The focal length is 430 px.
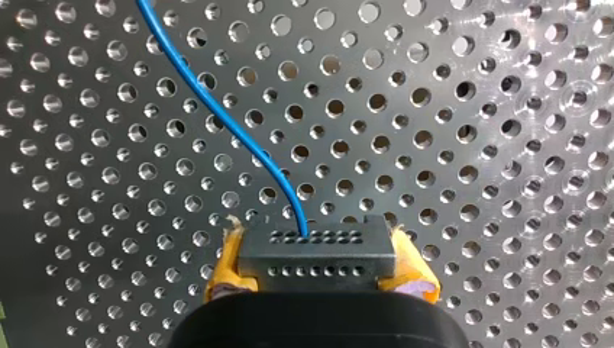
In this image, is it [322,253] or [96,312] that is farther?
[96,312]

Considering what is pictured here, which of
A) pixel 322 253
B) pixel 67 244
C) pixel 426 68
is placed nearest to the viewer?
pixel 322 253

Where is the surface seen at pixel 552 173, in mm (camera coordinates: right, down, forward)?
(118, -6, 212)

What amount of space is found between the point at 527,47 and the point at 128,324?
0.255 meters

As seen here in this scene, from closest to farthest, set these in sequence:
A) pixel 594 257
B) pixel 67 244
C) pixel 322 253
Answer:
1. pixel 322 253
2. pixel 594 257
3. pixel 67 244

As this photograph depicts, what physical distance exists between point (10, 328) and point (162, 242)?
0.382ft

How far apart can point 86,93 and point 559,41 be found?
0.224 metres

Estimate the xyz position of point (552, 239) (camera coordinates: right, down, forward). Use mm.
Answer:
(127, 28, 228)

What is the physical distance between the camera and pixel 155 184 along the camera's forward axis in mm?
228

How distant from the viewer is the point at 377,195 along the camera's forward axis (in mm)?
221

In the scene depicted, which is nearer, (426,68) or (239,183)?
(426,68)

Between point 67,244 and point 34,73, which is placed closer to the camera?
point 34,73

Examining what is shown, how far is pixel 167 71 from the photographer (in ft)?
0.691

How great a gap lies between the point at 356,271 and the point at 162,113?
0.143 meters

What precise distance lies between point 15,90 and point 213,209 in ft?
0.376

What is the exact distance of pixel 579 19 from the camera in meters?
0.191

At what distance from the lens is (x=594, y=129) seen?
0.669ft

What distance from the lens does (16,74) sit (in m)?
0.216

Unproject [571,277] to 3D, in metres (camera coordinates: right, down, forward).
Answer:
(0.136, 0.047, 0.227)

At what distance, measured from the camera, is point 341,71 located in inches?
8.04

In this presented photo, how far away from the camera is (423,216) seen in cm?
22.9

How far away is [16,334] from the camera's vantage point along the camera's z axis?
10.41 inches

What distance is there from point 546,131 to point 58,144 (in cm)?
24.2
